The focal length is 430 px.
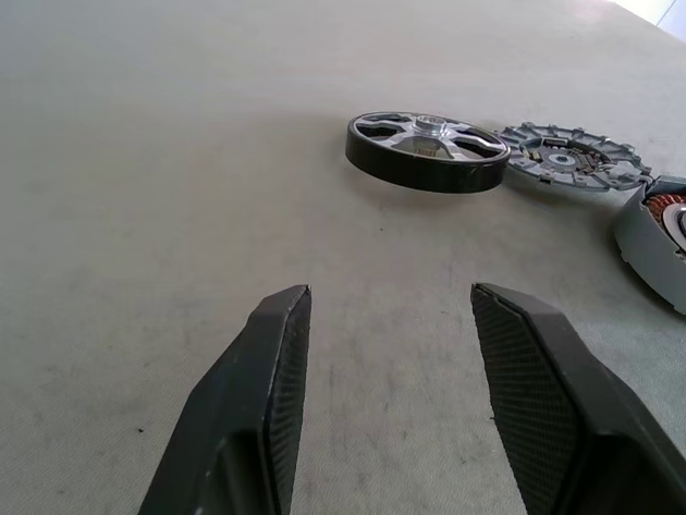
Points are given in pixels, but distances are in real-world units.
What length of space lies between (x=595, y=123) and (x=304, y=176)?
0.25m

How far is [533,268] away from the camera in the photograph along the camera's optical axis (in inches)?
8.38

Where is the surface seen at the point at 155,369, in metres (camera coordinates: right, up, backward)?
(-0.064, -0.038, -0.144)

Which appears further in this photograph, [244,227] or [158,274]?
[244,227]

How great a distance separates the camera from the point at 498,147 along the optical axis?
0.722ft

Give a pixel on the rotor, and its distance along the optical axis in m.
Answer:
[428, 152], 0.210 m

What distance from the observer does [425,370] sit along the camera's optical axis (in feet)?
0.53

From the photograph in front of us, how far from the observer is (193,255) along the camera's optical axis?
0.18m

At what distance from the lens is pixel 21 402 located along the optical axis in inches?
5.08

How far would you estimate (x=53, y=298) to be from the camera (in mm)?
154

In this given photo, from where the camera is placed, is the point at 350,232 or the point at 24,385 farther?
the point at 350,232

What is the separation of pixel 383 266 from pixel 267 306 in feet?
0.37

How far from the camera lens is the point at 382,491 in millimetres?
132

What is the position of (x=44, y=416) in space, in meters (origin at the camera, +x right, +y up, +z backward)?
(-0.091, -0.049, -0.128)

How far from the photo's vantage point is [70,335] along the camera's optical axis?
14.6 cm

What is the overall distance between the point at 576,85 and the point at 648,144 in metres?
0.09

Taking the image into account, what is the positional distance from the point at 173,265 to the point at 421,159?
0.388ft

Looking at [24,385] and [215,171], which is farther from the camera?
[215,171]
